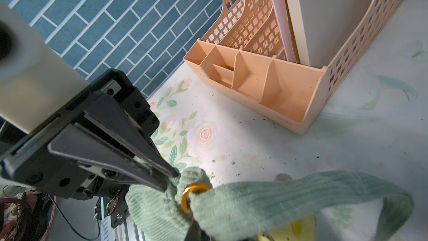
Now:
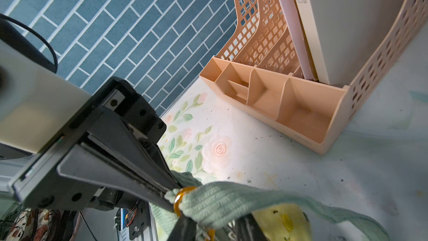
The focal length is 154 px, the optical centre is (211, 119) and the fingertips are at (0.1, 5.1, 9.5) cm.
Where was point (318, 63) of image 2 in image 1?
[300, 45]
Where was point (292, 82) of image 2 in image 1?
[276, 64]
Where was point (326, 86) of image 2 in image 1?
[307, 67]
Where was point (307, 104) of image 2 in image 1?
[288, 86]
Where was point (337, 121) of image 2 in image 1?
[315, 101]
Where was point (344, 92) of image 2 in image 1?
[322, 73]
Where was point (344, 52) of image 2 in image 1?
[324, 35]
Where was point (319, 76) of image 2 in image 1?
[300, 58]
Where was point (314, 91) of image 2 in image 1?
[295, 73]
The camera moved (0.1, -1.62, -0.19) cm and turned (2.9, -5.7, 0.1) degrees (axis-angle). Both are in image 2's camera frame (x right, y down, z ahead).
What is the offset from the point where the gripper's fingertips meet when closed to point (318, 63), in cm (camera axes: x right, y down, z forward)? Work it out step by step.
Same point in image 1: (300, 45)
Lens distortion: small
Without the rotation = (300, 45) rotated by (-2.9, 5.7, -0.1) degrees = (319, 50)
Disparity in y = 50 − 63 = -13 px
Pixels from centre = 50 − 119 = -69 px
Depth = (focal length × move down − pixels from centre × move ahead) / disparity = (154 × (-1.62) − (-69) × (-0.19)) / (-13) = (-249.48 − 13.11) / (-13) = -262.59 / (-13) = 20.2 cm
Right of the camera ≈ 14.0 cm
Down from the camera ≈ -6.8 cm
Offset = (right, down, depth) − fingertips = (14.0, -6.8, 20.2) − (0.1, 5.1, 9.5) = (13.9, -11.9, 10.7) cm
Between the fingers? no
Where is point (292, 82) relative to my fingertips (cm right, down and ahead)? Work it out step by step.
Same point in image 1: (276, 64)
Lens distortion: small, but non-square pixels can throw off triangulation
Depth ≈ 25.8 cm
Right of the camera ≈ 13.6 cm
Down from the camera ≈ -5.8 cm
Offset = (right, down, depth) − fingertips = (13.6, -5.8, 25.8) − (0.1, 5.1, 9.5) = (13.5, -10.9, 16.3) cm
Between the fingers? no
